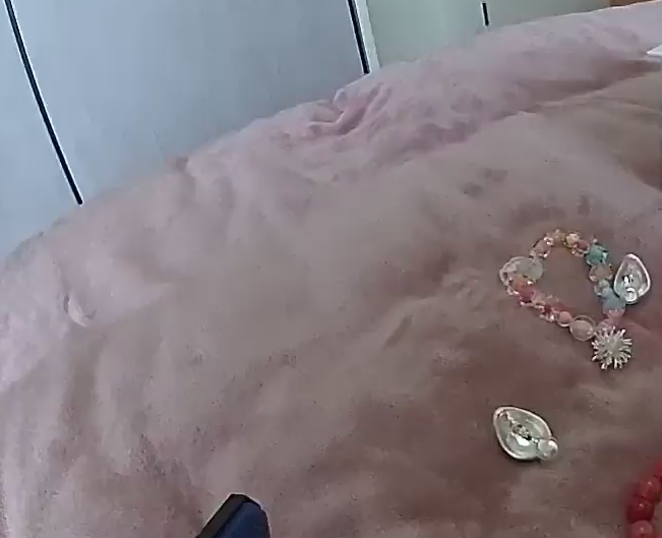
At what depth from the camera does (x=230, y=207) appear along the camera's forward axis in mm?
473

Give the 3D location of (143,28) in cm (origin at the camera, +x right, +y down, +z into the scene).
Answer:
(-51.8, -61.3, 150.1)

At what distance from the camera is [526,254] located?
338 millimetres

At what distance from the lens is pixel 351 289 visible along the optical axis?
13.62 inches

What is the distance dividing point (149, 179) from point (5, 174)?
1153 millimetres

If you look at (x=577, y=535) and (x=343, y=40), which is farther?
(x=343, y=40)

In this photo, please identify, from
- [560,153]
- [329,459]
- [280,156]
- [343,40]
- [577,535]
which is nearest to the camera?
[577,535]

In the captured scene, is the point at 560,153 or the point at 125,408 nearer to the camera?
the point at 125,408

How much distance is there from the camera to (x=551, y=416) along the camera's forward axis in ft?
0.79

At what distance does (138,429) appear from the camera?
281 millimetres

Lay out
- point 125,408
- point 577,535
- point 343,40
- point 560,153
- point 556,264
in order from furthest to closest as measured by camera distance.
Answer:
point 343,40, point 560,153, point 556,264, point 125,408, point 577,535

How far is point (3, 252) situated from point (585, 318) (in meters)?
1.60

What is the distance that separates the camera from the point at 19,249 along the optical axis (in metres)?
0.52

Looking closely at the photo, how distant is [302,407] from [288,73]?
1.60 meters

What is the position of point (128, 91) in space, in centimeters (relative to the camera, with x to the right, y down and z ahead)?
(-55.1, -45.9, 154.0)

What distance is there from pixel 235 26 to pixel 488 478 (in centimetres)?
161.4

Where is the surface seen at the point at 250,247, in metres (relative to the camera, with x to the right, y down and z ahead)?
(-0.054, -0.014, 0.418)

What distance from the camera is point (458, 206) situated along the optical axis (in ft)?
1.28

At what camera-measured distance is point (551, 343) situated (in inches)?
10.70

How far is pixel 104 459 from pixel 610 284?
265 mm

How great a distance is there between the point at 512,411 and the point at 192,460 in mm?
137

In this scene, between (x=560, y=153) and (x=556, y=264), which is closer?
(x=556, y=264)

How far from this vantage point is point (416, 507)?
8.43 inches
